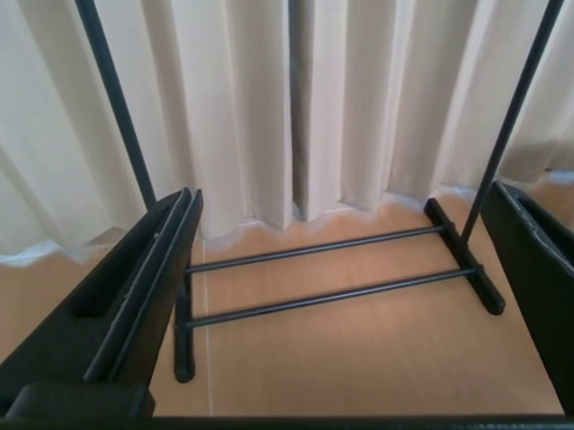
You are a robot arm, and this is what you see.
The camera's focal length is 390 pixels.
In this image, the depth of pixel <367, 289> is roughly 99.1cm.
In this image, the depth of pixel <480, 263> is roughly 104.6cm.
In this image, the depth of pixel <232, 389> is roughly 83.2cm.
